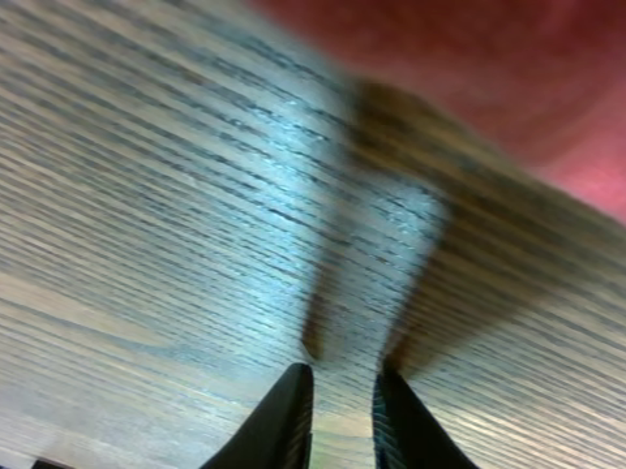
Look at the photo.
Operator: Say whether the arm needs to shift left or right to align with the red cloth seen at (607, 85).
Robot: Looks like right.
